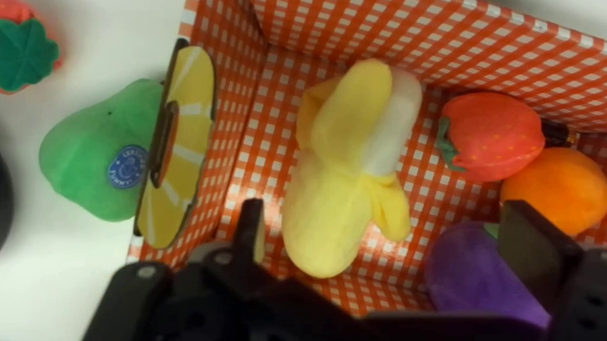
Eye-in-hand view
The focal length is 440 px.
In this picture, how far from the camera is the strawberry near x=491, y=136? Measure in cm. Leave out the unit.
23.2
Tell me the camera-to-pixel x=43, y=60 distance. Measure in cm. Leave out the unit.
24.4
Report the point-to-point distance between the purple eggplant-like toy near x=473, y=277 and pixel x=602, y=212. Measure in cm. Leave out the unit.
8.0
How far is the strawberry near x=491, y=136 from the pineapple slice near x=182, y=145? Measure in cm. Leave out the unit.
16.0
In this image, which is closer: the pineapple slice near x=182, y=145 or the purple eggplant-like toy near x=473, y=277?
pineapple slice
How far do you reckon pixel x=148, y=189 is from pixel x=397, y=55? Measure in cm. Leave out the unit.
14.6
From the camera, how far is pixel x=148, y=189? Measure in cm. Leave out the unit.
17.9
